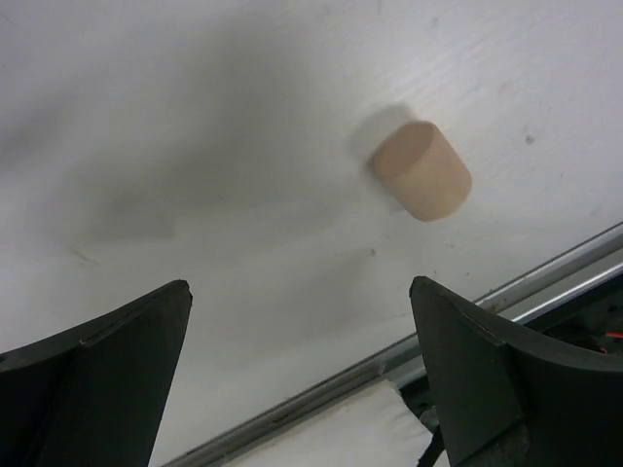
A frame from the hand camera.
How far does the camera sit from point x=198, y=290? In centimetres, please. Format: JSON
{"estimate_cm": 19}

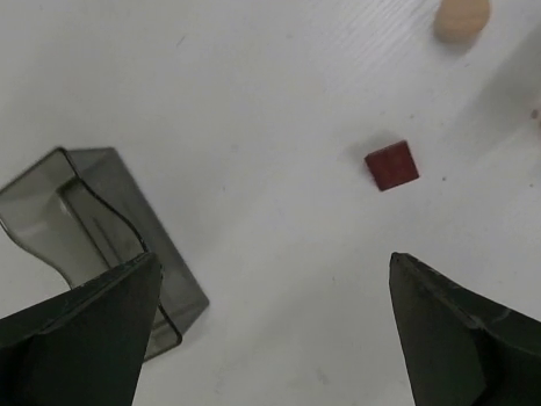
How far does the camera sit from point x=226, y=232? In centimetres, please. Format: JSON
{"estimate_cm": 36}

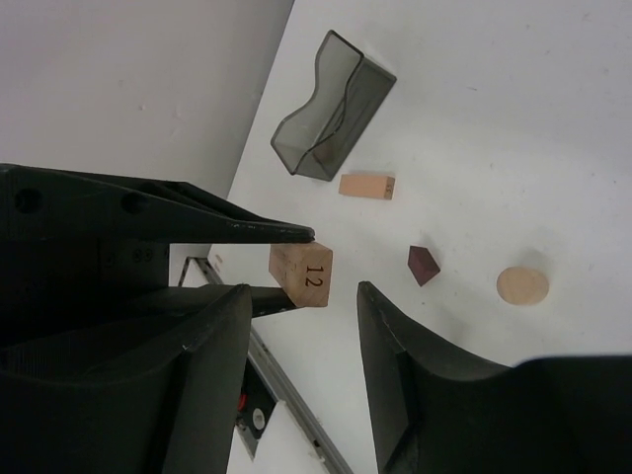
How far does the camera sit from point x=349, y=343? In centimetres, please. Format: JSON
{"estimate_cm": 47}

